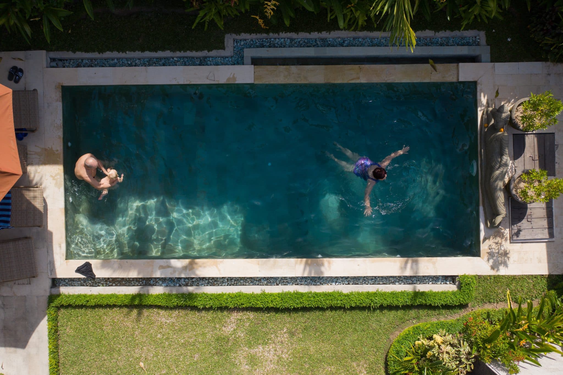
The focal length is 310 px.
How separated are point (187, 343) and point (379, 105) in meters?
7.98

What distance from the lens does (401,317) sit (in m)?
8.05

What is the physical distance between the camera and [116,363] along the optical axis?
8016 mm

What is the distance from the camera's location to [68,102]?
26.4 ft

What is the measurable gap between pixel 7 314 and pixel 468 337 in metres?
11.7

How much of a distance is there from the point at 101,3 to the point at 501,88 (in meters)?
10.4

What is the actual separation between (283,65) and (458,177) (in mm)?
5503

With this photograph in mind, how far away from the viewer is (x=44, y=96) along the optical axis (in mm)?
7906

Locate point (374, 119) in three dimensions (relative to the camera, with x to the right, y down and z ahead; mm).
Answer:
(2481, -1827, 8328)

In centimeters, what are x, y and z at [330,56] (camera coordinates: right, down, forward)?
(126, -339, 805)

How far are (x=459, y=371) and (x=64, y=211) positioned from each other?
418 inches

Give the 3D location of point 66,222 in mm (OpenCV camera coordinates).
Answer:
(-5631, 927, 8172)

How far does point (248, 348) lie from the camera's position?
8.05 meters

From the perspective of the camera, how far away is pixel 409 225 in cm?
843

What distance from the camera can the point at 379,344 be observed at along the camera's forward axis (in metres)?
8.03

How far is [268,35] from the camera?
313 inches

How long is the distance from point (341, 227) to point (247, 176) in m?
2.89

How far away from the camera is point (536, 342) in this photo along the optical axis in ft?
23.2
